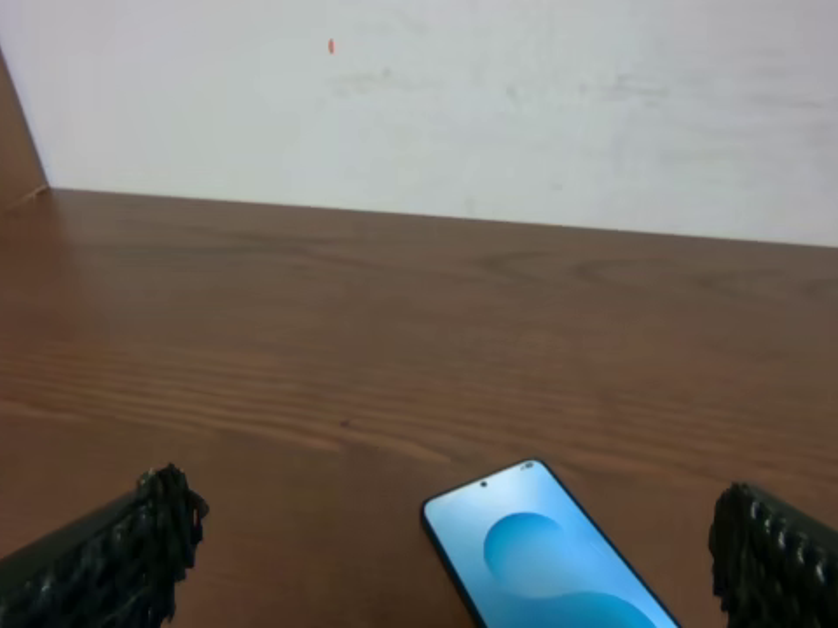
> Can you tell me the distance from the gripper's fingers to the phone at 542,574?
I'd put it at 18.3cm.
